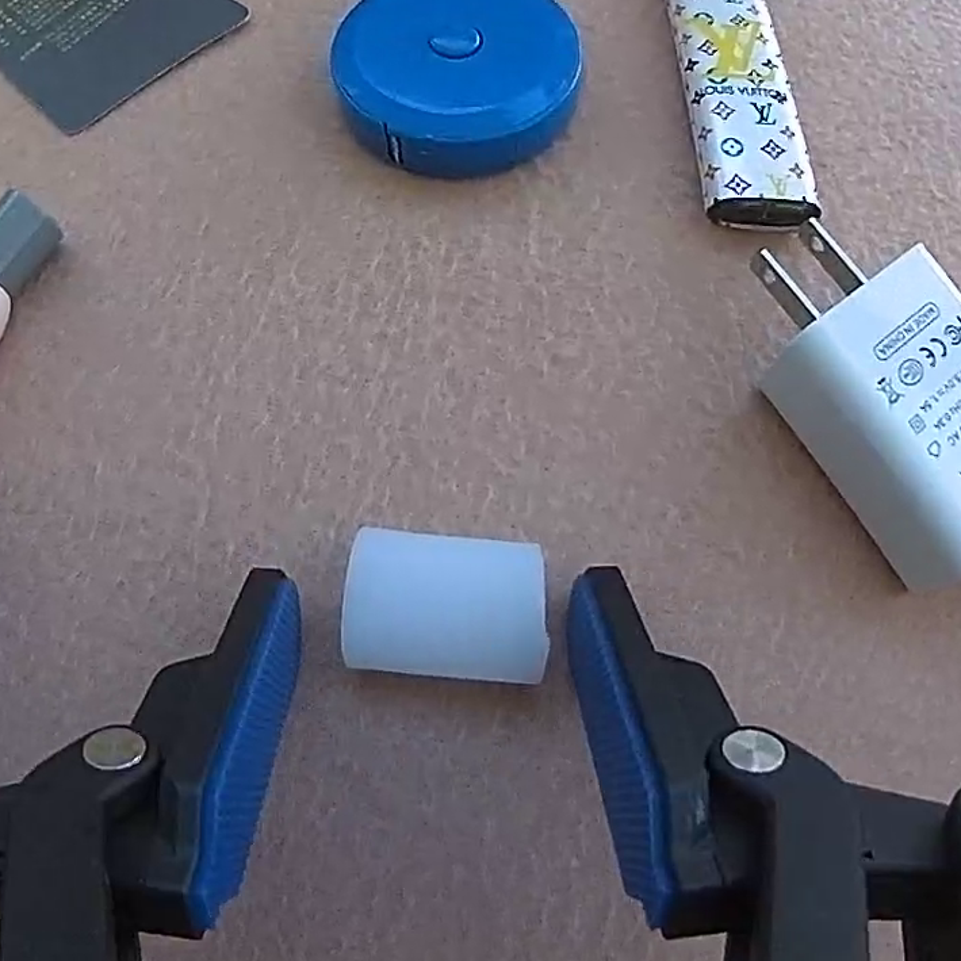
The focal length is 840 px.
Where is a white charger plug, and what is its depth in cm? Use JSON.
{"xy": [921, 413], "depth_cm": 11.2}
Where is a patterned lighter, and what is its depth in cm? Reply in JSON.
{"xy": [738, 80], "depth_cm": 15.2}
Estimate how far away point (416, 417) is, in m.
0.140
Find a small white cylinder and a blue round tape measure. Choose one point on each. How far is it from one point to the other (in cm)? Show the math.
Small white cylinder: pixel (444, 604), depth ~ 11.6 cm
Blue round tape measure: pixel (455, 72), depth ~ 15.1 cm
Offset across the image ~ 9.0 cm
Depth offset = 15.1 - 11.6 = 3.5 cm
Distance = sqrt(offset across the image**2 + depth offset**2) = sqrt(9.0**2 + 3.5**2) = 9.7 cm
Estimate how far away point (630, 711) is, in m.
0.085
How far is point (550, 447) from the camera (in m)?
0.137
